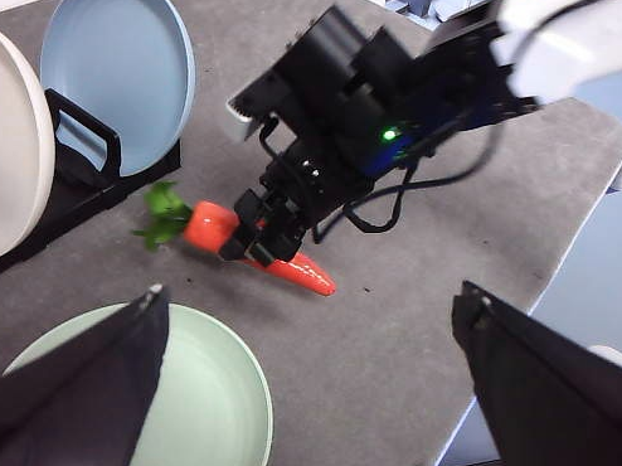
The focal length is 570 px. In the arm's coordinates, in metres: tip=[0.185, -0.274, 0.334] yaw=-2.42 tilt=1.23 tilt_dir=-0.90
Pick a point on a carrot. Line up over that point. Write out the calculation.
Carrot: at (208, 224)
Spot straight below the gripper: below the image
Offset right in the image ≈ -0.061 m
Offset up in the image ≈ 0.289 m
Image right, in the arm's axes = (cos(yaw), sin(yaw)) = (cos(-2.42), sin(-2.42)) = (-0.751, -0.661)
Image up, in the arm's axes = (-sin(yaw), cos(yaw)) = (0.661, -0.751)
Move = offset right * image right + offset up * image up = -0.061 * (-0.751, -0.661) + 0.289 * (0.661, -0.751) = (0.237, -0.177) m
New position = tip + move = (0.185, -0.274) + (0.237, -0.177) = (0.422, -0.451) m
Length of the move = sqrt(0.237^2 + (-0.177)^2) = 0.296 m
Lined up already (within 0.02 m)? 0.296 >= 0.02, so no
